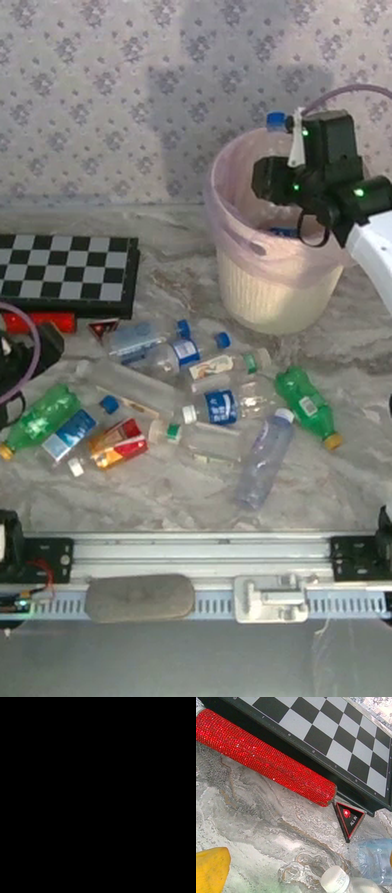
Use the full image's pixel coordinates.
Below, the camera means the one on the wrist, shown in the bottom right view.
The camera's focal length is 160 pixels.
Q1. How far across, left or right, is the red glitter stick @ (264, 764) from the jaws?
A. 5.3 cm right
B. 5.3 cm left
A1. B. 5.3 cm left

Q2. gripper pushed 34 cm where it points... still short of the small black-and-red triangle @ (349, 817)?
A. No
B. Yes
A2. A. No

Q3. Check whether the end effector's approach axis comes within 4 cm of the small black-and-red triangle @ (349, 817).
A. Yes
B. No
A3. B. No

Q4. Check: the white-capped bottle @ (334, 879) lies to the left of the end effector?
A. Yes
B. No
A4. B. No

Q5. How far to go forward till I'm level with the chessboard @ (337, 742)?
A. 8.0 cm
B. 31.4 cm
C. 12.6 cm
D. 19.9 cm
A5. D. 19.9 cm

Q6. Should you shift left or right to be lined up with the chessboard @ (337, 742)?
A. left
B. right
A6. B. right

